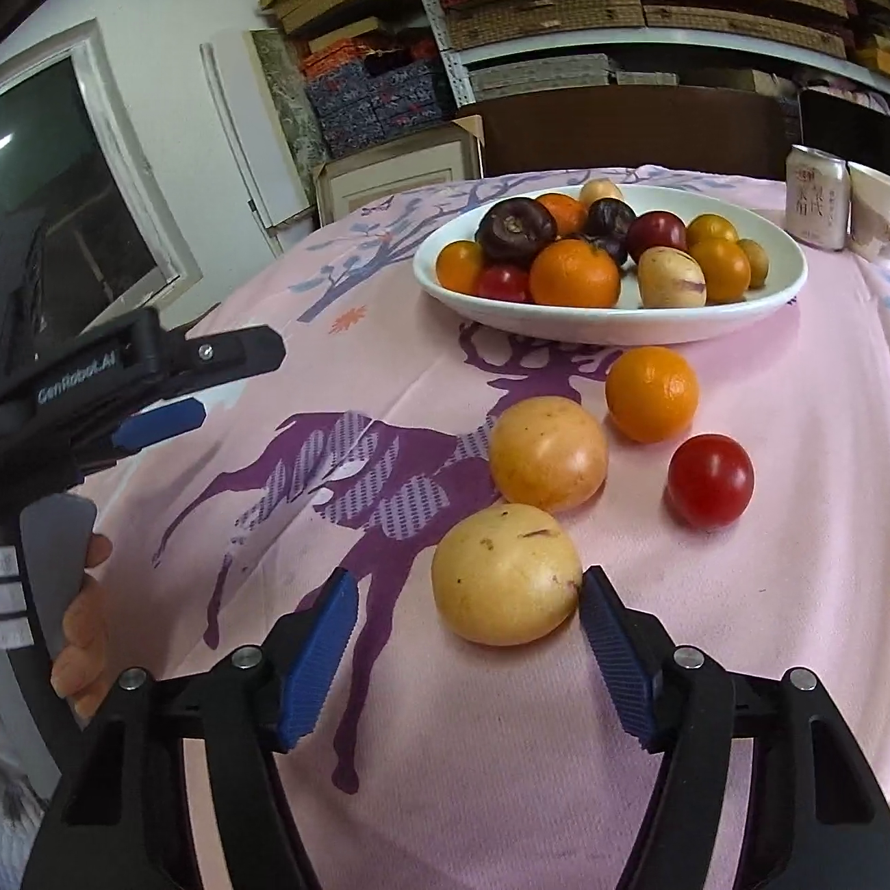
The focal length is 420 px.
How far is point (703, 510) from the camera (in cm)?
11.5
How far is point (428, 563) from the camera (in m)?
0.15
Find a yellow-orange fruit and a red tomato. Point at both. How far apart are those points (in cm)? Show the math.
Yellow-orange fruit: pixel (548, 454), depth: about 12.9 cm
Red tomato: pixel (711, 480), depth: about 11.3 cm
Difference across the image: about 4.9 cm
Depth difference = 12.9 - 11.3 = 1.6 cm
Distance = sqrt(difference across the image^2 + depth difference^2) = sqrt(4.9^2 + 1.6^2) = 5.2 cm
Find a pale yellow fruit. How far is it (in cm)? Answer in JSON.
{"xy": [506, 576], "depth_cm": 10.3}
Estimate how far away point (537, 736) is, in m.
0.10
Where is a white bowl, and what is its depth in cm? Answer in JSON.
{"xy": [605, 322], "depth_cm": 15.7}
